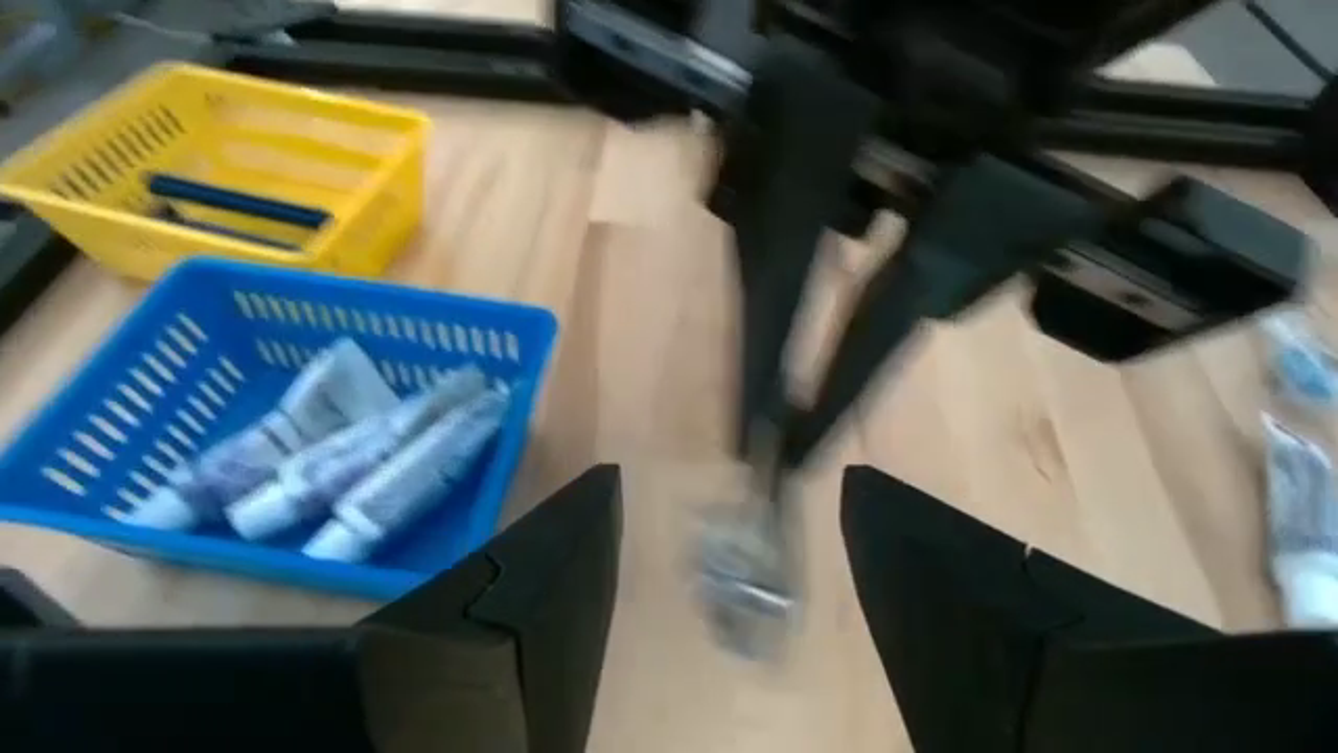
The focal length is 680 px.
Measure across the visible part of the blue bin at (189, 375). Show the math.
True size ≈ 15.1 cm
Edge pixels: (68, 386), (517, 463)
Size in the image = √((517 − 68)² + (463 − 386)²) = 456 px
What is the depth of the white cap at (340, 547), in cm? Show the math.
True size ≈ 1.9 cm
Edge pixels: (315, 534), (363, 559)
Size in the image = √((363 − 315)² + (559 − 534)²) = 54 px
Depth = focal length × true size / size in the image = 680 × 1.9 / 54 = 23.9 cm
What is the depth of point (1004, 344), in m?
0.342
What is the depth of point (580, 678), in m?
0.080
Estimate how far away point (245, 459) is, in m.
0.247
